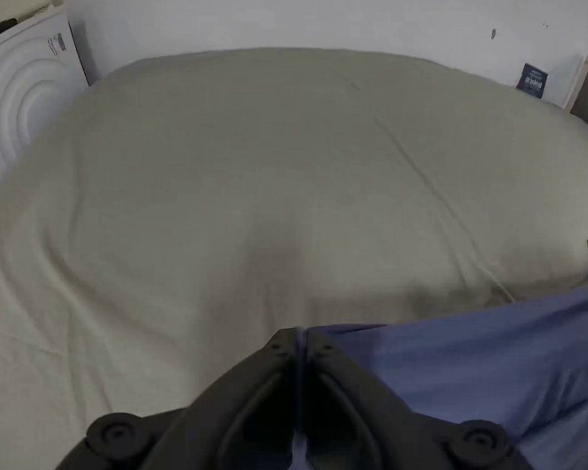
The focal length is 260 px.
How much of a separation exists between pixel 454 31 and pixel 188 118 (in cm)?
96.4

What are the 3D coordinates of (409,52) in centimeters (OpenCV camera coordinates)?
(41.6, -66.0, 71.5)

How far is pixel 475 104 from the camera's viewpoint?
0.471 meters

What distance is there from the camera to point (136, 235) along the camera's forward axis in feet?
0.787

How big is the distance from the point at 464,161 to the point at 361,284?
26.8 cm

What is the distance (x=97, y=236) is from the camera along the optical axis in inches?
9.39

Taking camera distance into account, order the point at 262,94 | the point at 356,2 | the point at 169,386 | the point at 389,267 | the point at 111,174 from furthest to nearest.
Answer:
the point at 356,2, the point at 262,94, the point at 111,174, the point at 389,267, the point at 169,386

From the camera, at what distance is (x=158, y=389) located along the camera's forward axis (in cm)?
15.9

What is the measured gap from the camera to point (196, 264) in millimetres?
223

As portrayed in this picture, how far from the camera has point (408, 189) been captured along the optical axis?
27.6cm

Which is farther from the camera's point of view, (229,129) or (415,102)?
(415,102)

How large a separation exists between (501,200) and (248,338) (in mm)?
347

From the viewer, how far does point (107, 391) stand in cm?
15.2

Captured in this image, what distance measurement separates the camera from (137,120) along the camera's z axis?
392 mm

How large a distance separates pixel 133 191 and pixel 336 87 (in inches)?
16.27

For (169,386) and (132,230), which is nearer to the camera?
(169,386)

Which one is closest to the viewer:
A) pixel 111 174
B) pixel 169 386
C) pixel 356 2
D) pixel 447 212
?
pixel 169 386

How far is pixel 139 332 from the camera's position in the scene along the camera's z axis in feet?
0.602

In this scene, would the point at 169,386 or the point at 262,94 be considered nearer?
the point at 169,386

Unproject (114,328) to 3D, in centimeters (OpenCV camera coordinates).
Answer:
(-15.8, 8.4, 18.3)

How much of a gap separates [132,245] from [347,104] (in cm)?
39.1

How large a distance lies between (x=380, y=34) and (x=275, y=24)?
0.365 m

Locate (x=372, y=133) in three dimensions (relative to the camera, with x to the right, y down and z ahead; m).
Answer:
(0.115, -0.148, 0.346)
